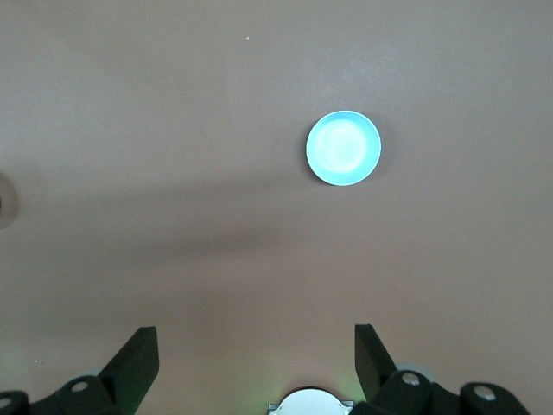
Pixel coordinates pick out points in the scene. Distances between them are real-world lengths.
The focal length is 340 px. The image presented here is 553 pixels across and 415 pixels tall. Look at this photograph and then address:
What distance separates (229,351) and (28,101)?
1.979 feet

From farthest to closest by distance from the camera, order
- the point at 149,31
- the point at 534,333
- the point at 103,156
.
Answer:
the point at 534,333 → the point at 103,156 → the point at 149,31

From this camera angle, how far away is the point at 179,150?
59.3 centimetres

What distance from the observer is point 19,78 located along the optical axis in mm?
576

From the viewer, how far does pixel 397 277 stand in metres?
0.631

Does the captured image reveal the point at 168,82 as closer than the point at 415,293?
Yes

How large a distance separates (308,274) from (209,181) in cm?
25.6

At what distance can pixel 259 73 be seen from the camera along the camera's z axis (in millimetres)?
553

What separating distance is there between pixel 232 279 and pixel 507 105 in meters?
0.569

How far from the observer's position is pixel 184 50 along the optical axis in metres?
0.550

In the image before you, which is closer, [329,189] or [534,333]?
[329,189]

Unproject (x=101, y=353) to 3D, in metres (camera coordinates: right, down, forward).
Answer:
(-0.383, 0.312, 0.717)

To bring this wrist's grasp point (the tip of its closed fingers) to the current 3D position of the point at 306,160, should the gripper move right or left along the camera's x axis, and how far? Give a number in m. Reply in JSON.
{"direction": "right", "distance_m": 0.059}

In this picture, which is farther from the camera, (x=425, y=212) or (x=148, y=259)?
(x=148, y=259)

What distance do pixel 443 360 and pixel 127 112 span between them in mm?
770

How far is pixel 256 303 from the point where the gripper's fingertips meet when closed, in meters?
0.516

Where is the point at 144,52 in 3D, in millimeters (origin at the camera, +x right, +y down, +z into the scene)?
(-224, -261, 554)

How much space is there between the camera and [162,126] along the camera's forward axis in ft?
1.914

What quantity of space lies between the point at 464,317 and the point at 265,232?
0.421 meters

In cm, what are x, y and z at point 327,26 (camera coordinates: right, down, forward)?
(7.7, -29.1, 52.9)

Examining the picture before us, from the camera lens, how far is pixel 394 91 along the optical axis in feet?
1.799

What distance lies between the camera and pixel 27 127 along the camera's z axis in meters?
0.598

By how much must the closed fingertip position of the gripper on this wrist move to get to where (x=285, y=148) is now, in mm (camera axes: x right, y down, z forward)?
(23, -165, 418)

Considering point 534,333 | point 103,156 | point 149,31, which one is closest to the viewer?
point 149,31

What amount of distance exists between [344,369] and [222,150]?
507 millimetres

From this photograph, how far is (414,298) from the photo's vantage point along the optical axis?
64.0 cm

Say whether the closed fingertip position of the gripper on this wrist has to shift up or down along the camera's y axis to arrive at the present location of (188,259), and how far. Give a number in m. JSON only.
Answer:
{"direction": "down", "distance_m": 0.039}
